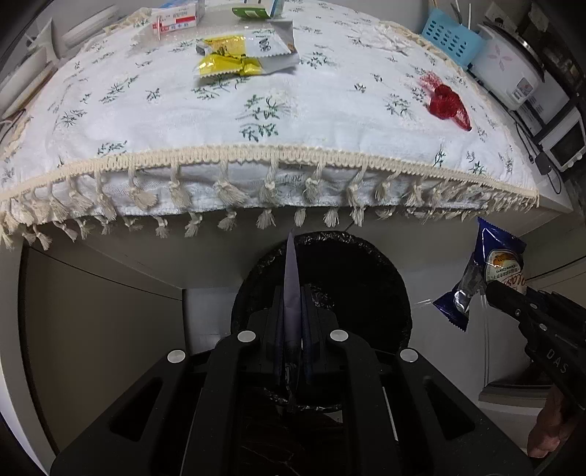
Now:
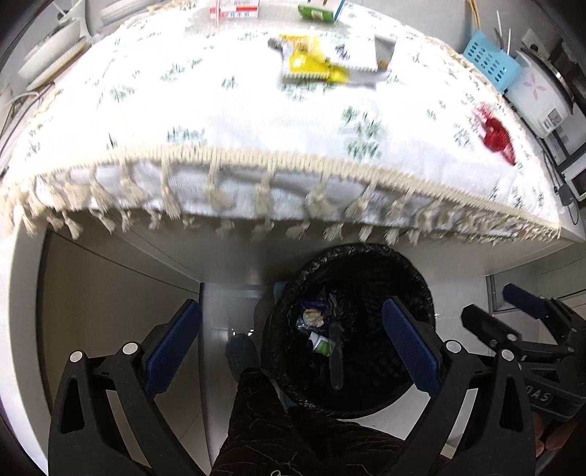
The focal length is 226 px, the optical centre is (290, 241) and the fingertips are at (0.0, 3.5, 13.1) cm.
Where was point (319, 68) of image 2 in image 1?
[232, 65]
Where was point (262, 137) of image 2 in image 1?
[167, 138]
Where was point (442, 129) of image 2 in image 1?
[371, 100]
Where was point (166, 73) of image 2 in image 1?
[107, 94]
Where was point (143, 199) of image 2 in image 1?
[88, 207]
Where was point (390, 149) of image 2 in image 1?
[291, 126]
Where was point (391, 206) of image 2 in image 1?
[306, 183]
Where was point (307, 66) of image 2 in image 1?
[217, 66]
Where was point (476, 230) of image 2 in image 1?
[427, 202]
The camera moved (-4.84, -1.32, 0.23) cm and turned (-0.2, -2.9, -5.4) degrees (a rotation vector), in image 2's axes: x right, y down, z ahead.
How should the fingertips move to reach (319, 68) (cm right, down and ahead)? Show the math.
Match in image 1: (232, 65)
Lens distortion: too large to triangulate
Depth by eye ≈ 13.0 cm
Right of the camera ≈ 2.1 cm
Down from the camera ≈ -12.8 cm
Offset = (right, down, depth) - fingertips = (2.1, -12.8, 13.0) - (0.0, 3.5, 13.1) = (2.1, -16.3, -0.1) cm
If I closed now, would that point be between the fingertips? no
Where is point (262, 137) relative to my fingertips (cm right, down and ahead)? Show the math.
Match in image 1: (167, 138)
Lens distortion: too large to triangulate
Depth by eye ≈ 11.6 cm
Right of the camera ≈ -1.6 cm
Down from the camera ≈ -5.8 cm
Offset = (right, down, depth) - fingertips = (-1.6, -5.8, 11.6) - (0.0, 3.5, 13.1) = (-1.6, -9.3, -1.5) cm
If I closed now, would that point be between the fingertips? no
